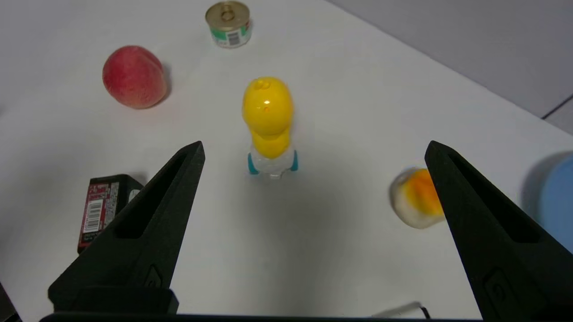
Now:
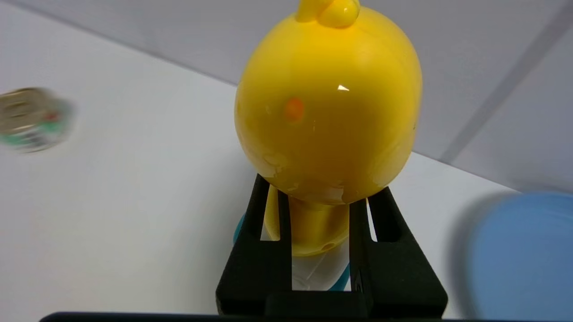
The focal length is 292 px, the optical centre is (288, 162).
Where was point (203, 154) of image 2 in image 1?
[345, 74]
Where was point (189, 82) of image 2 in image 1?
[337, 17]
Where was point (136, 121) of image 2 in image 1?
[296, 40]
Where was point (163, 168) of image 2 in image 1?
[315, 77]
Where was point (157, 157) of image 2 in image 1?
[311, 69]
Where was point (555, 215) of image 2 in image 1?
out of view
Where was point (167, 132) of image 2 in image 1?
[319, 52]
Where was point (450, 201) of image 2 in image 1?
[541, 152]
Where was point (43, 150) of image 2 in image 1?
[233, 48]
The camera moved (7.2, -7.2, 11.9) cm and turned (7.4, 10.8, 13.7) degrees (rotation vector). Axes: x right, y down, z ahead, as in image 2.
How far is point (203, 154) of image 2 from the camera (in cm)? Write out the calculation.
Match in image 1: (345, 74)
Lens distortion: small
With the camera's turn undone = (345, 74) rotated by (-7.4, -10.8, -13.7) degrees = (272, 110)
Parallax in x = 272 - 203 = 69 px
Pixels from centre = 272 - 288 = -16 px
Depth = (focal length * move right - pixels from centre * move ahead) / parallax = (292 * 7.2 - (-16) * 11.9) / 69 = (2102.4 - (-190.4)) / 69 = 2292.8 / 69 = 33.2 cm
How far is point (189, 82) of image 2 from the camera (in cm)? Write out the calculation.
Match in image 1: (337, 17)
Lens distortion: small
With the camera's turn undone = (337, 17) rotated by (-7.4, -10.8, -13.7) degrees = (252, 61)
Parallax in x = 252 - 189 = 63 px
Pixels from centre = 252 - 288 = -36 px
Depth = (focal length * move right - pixels from centre * move ahead) / parallax = (292 * 7.2 - (-36) * 11.9) / 63 = (2102.4 - (-428.4)) / 63 = 2530.8 / 63 = 40.2 cm
